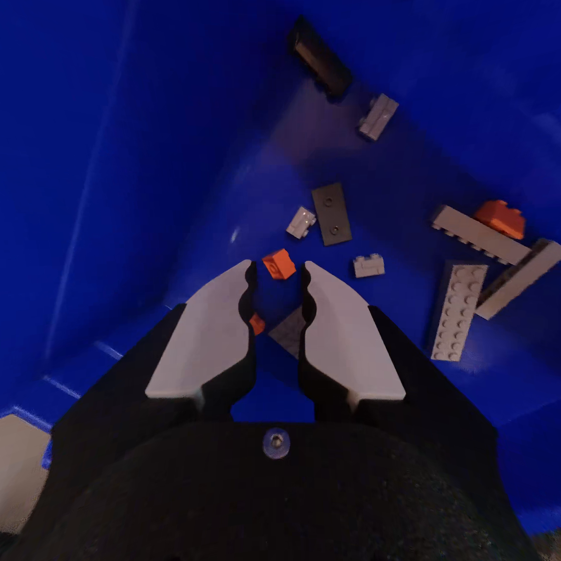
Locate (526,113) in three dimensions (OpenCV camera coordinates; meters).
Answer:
(0.081, -0.055, 0.077)

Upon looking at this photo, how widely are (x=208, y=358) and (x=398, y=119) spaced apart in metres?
0.132

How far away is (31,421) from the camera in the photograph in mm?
100

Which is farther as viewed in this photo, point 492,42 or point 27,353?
point 27,353

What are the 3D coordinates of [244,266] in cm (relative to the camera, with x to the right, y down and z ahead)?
(-1.8, -0.7, 11.6)

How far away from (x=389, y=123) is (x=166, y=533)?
0.154 metres

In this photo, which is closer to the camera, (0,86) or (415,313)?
(0,86)

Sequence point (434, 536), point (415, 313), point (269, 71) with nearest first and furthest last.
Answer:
1. point (434, 536)
2. point (269, 71)
3. point (415, 313)

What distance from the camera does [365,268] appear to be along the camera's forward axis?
0.135 m

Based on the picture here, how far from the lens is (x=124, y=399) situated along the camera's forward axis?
6.0cm

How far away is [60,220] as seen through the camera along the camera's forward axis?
7.2 cm

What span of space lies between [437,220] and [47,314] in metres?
0.176

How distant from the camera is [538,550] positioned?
18.8cm

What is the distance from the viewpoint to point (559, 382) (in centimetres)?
15.1

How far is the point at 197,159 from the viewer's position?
11.1cm

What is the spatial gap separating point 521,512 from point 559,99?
0.723ft

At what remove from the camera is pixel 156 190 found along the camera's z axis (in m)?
0.101
